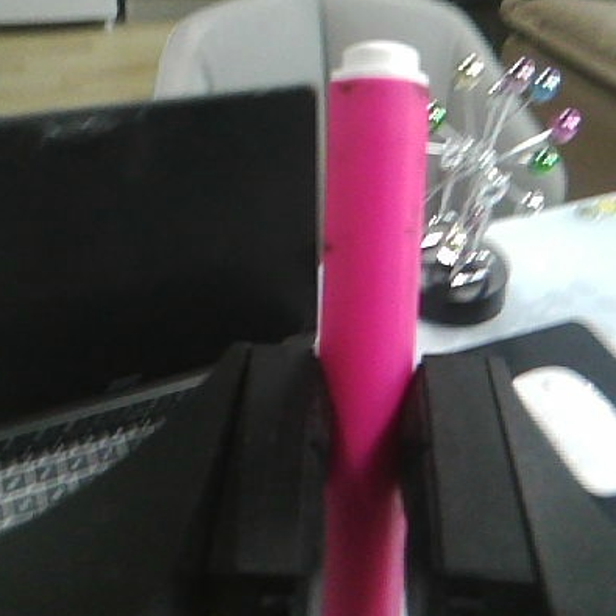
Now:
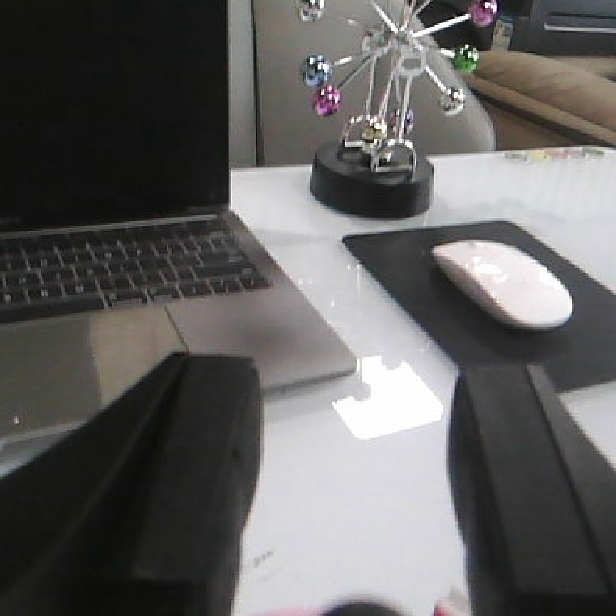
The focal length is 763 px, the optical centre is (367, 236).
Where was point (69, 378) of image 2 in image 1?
hidden
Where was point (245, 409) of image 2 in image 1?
on the gripper
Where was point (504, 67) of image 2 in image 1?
[570, 19]
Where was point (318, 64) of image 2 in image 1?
hidden
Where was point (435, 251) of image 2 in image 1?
[514, 391]
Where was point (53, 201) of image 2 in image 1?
[167, 359]
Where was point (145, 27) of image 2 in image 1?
[243, 204]
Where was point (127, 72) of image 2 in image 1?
[227, 244]
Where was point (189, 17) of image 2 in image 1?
[282, 188]
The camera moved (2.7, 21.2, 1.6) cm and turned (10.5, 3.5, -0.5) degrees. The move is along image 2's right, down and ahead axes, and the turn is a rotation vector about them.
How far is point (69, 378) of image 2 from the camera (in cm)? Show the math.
Match in image 1: hidden, so can't triangulate
Depth by eye ≈ 37.5 cm
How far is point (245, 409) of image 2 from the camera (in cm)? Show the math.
Match in image 1: it moves with the camera, so can't triangulate
Depth by eye ≈ 10.3 cm
